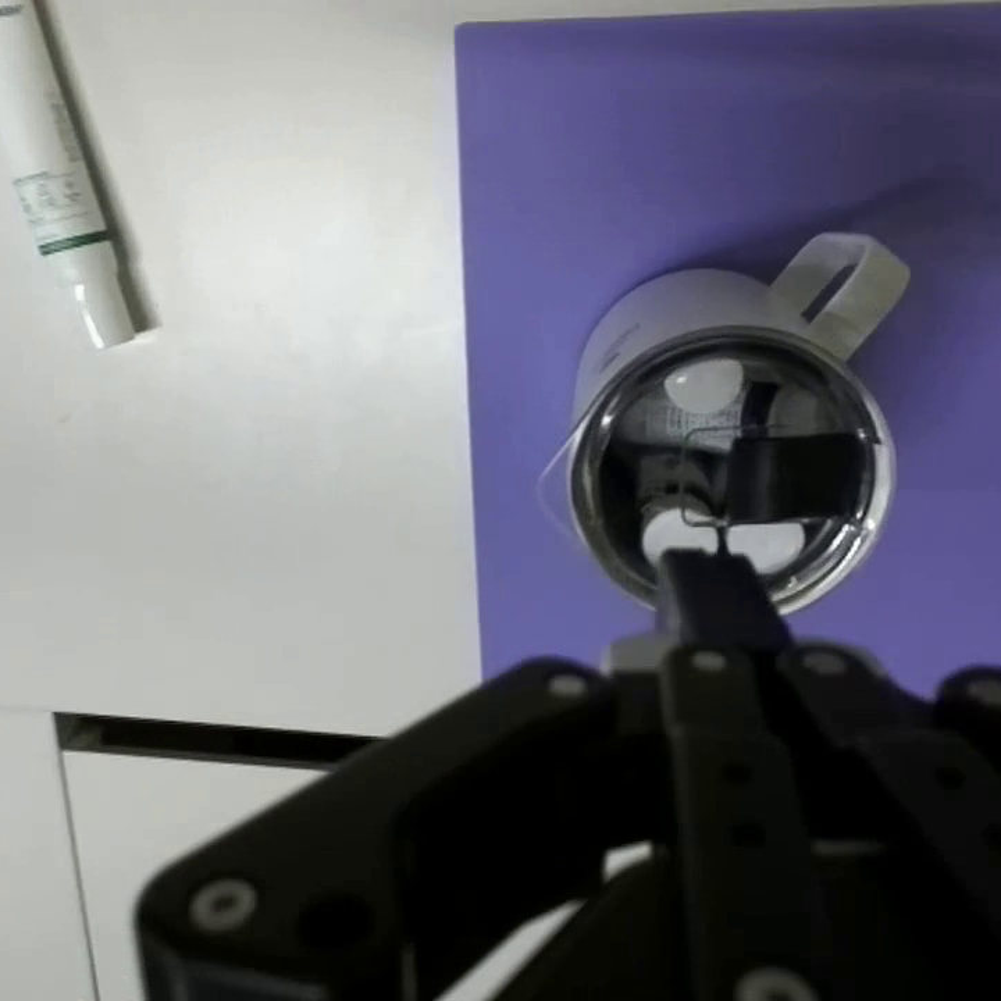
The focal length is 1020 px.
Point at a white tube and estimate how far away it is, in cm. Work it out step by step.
Pixel: (54, 213)
Opposite edges: (11, 180), (81, 152)
Span in the image = √((81 − 11)² + (180 − 152)²) = 75 px
Physical span ≈ 2.4 cm
Distance = focal length × physical span ÷ span in the image = 1020 × 2.4 ÷ 75 = 32.6 cm
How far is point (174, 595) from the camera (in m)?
0.410
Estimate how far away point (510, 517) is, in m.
0.385
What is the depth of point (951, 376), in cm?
35.4
